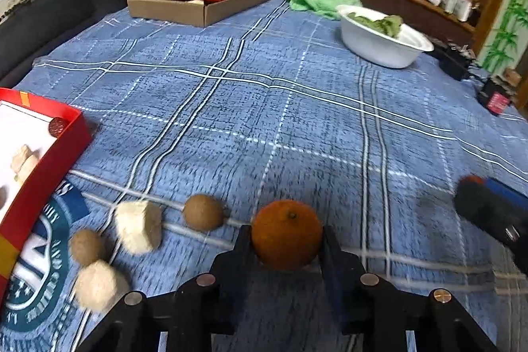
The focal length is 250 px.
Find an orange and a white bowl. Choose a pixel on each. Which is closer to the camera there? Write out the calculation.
Orange: at (285, 229), depth ≈ 10.2 cm
White bowl: at (391, 53), depth ≈ 26.7 cm
Comparison: 10.2 < 26.7
Answer: orange
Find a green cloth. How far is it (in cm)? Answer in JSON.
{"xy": [323, 4], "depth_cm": 40.2}
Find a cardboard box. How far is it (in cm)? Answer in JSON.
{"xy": [197, 13], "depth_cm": 29.5}
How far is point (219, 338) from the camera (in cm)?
9.7
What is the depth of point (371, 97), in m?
0.241
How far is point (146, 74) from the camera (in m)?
0.219
